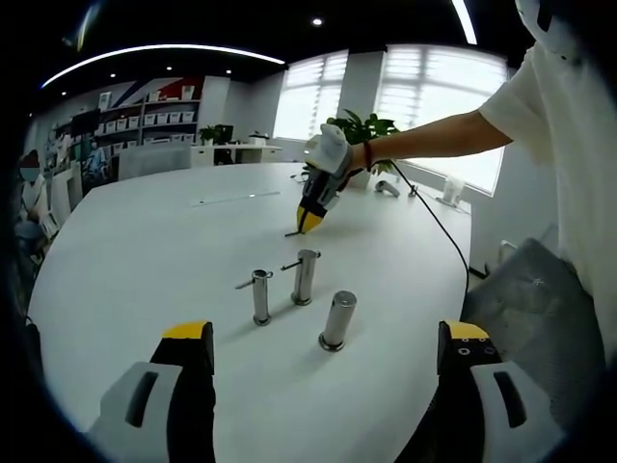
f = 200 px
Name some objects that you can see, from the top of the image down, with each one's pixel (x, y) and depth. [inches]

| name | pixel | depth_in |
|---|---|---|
| white storage box | [187, 91] | 119.3 |
| white storage box | [174, 118] | 124.0 |
| green potted plant | [356, 131] | 32.2 |
| green potted plant | [207, 134] | 100.9 |
| silver metal cylinder pin | [343, 303] | 6.1 |
| silver metal cylinder pin | [261, 316] | 7.4 |

